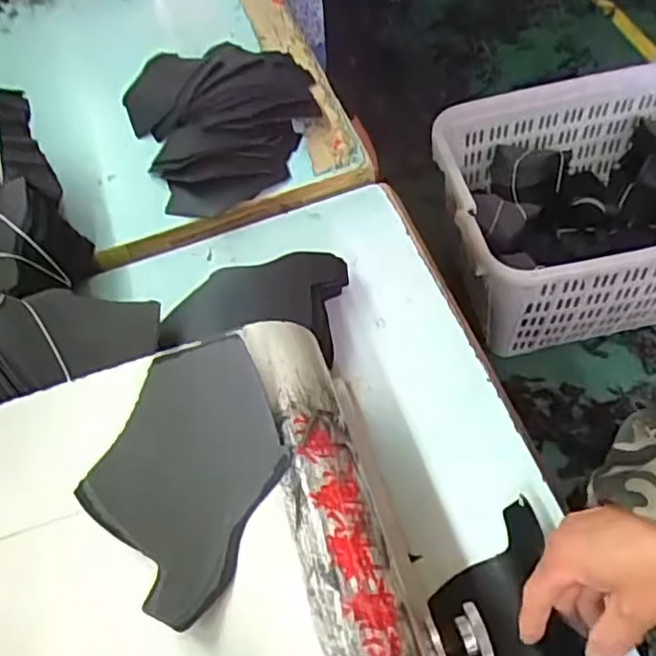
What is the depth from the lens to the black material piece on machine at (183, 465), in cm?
36.1
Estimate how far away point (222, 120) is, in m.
0.71
